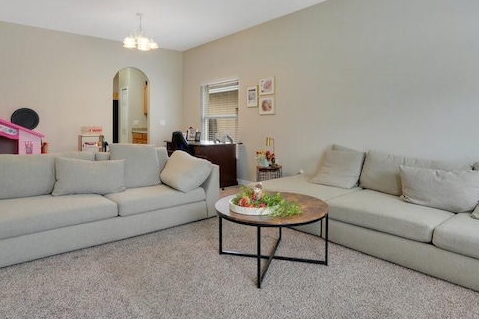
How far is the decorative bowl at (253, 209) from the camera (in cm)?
233.4
